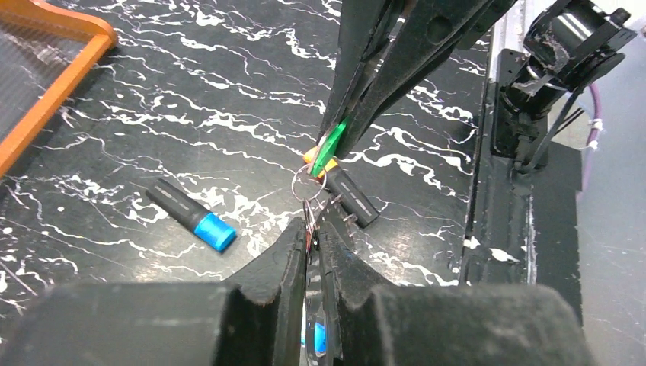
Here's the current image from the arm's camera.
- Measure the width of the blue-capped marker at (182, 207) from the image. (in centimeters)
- Best guess: 2.7 cm.
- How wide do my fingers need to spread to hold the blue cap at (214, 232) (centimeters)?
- That'd be about 2.5 cm.
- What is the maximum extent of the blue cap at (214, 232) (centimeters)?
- Probably 3.7 cm.
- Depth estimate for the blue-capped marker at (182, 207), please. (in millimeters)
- Around 332 mm.
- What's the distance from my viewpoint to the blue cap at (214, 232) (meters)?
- 0.322 m or so.
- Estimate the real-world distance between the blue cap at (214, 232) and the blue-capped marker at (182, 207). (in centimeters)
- I'd say 4.3 cm.
